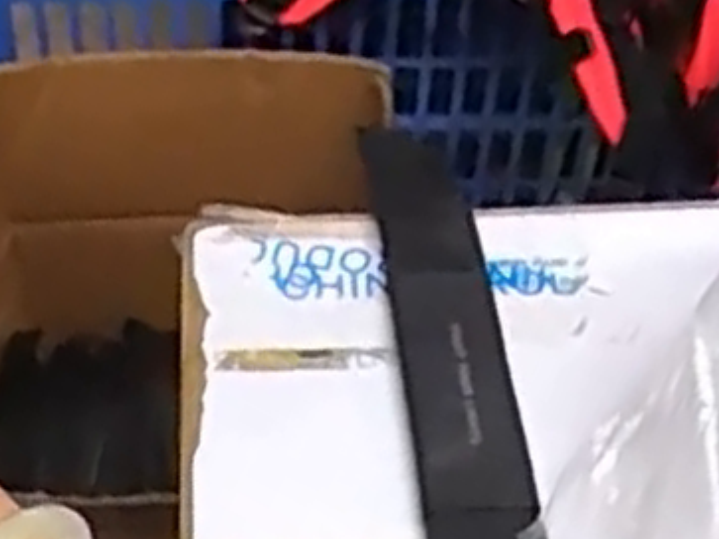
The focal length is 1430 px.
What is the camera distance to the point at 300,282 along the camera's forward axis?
0.55 meters

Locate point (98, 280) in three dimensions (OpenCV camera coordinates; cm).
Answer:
(-21.4, 0.8, 116.6)

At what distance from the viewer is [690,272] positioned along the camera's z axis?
0.53 meters

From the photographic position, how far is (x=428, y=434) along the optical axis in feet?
1.62

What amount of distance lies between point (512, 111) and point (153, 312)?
0.35 meters

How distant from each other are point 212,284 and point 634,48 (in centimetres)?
64.1

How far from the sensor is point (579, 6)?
1.08m

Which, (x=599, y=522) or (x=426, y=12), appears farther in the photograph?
(x=426, y=12)

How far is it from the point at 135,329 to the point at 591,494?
2.472 ft

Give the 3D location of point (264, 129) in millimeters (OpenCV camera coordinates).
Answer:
(-73, -107, 1109)

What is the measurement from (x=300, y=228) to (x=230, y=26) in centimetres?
65.6

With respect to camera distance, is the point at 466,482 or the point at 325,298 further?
the point at 325,298

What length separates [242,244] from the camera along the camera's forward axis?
21.86 inches

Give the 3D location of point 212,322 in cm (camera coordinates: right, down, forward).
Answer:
(-5.4, 1.9, 52.4)

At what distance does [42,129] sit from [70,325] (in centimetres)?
16.4

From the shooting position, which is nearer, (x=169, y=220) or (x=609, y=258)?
(x=609, y=258)

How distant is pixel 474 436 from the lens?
486mm

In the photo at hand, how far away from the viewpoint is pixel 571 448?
0.48 meters

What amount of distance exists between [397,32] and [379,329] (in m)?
0.74

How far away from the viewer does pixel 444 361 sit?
51.4 cm

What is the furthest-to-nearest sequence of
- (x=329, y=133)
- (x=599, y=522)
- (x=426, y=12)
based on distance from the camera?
(x=426, y=12) → (x=329, y=133) → (x=599, y=522)

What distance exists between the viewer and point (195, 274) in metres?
0.54

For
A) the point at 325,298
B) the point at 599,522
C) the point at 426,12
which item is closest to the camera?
the point at 599,522
